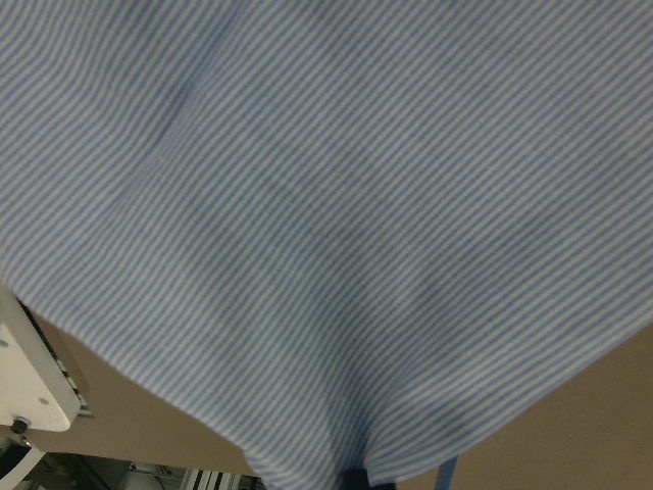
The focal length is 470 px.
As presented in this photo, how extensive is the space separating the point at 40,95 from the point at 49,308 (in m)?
0.08

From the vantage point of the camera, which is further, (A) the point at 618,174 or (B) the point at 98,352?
(B) the point at 98,352

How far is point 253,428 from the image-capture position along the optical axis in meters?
0.16

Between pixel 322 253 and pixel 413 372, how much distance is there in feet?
0.17

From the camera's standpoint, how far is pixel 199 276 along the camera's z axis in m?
0.17

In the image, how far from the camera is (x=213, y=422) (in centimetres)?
16.2

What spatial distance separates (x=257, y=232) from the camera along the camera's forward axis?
162mm

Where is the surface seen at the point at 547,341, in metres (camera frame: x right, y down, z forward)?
(0.067, 0.030, 0.144)

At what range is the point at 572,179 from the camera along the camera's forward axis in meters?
0.15

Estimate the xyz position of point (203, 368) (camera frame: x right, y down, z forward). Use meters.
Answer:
(-0.044, 0.044, 0.166)

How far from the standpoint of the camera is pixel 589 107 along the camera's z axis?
149 millimetres

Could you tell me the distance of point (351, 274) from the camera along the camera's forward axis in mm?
165

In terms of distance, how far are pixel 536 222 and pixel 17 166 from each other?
0.18m

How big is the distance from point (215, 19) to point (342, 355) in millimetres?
123

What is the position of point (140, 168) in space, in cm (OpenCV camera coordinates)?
(-6.7, -2.7, 16.9)

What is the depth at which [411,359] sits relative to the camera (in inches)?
6.29

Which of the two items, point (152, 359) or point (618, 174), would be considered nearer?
point (618, 174)

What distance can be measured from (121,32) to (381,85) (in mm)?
88

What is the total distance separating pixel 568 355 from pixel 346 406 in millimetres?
74

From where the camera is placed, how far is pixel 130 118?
167mm
